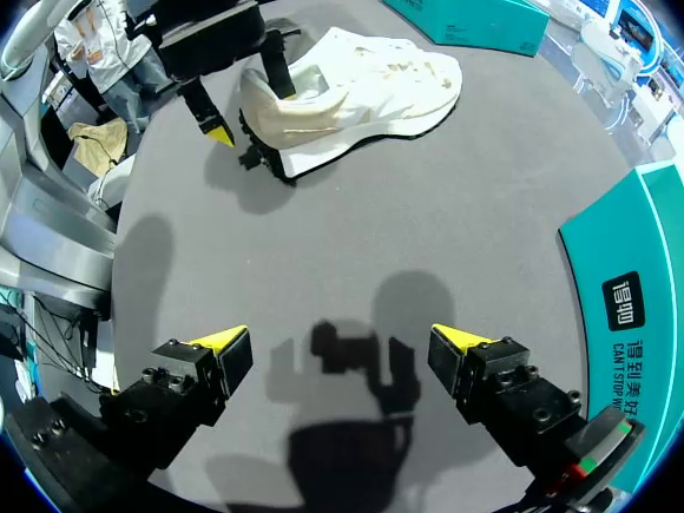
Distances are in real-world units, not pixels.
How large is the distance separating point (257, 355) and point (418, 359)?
0.482 feet

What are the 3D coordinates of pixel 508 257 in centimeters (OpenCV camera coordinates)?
(17.1, 0.4, 21.5)

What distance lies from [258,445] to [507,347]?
0.795 feet

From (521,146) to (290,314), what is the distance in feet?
1.16

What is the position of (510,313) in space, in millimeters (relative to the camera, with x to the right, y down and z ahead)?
(164, 58, 200)

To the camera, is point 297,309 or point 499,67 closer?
point 297,309

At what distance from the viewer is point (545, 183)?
9.12 inches

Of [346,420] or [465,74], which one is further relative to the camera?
[465,74]

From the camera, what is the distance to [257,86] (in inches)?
6.85

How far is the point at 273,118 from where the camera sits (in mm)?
200

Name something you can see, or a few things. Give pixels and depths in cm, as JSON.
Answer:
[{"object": "white shoe", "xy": [359, 81], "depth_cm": 19.1}]

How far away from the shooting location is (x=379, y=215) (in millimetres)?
242

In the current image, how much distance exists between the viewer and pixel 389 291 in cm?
22.0

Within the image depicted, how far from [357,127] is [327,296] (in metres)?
0.17

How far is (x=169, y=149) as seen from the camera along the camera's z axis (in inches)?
12.28

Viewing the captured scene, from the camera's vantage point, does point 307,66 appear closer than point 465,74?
Yes

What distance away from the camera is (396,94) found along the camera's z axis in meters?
0.21

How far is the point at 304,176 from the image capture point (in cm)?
26.4
